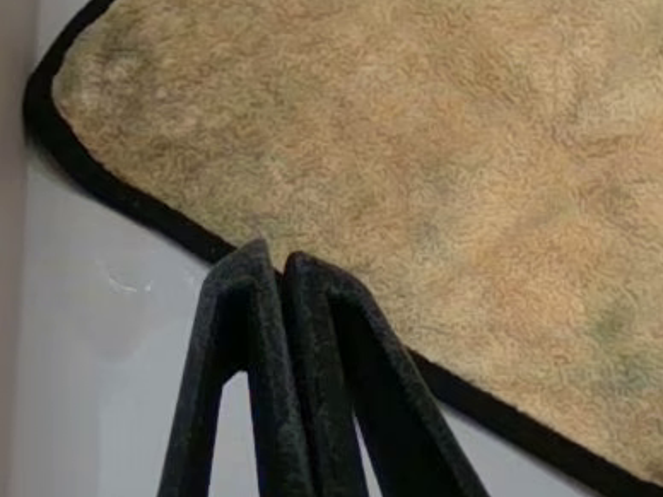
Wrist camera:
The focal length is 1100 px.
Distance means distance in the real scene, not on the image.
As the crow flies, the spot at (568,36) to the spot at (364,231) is 10 centimetres.
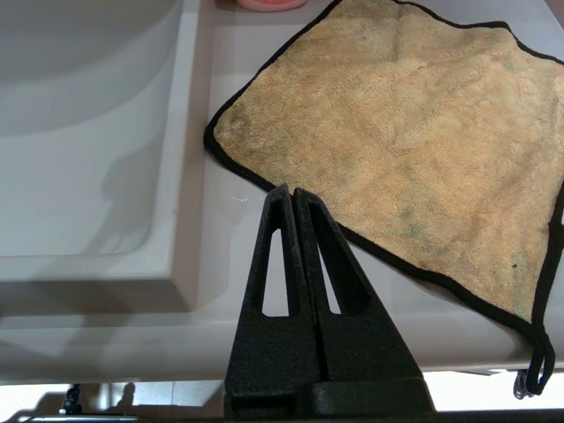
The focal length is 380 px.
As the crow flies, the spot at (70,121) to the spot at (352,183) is 29 centimetres.
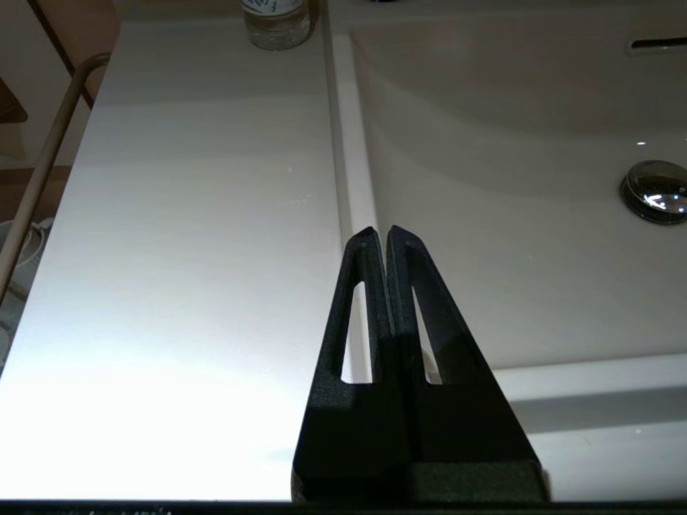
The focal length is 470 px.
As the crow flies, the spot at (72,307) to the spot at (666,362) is 35 centimetres.
